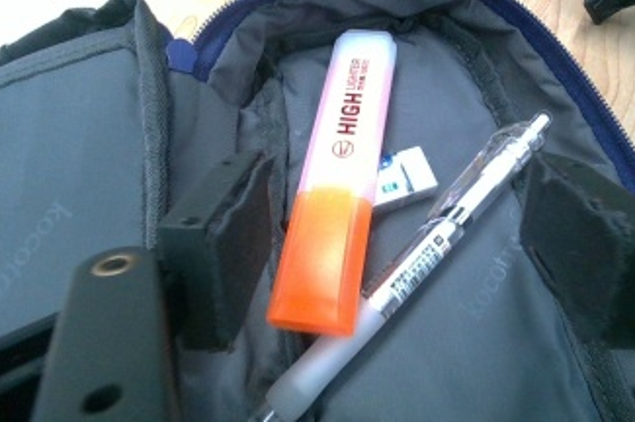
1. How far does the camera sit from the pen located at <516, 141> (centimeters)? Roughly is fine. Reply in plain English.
The pen located at <516, 141> sits about 15 centimeters away.
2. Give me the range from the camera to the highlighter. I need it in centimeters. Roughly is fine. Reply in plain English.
Approximately 12 centimeters.
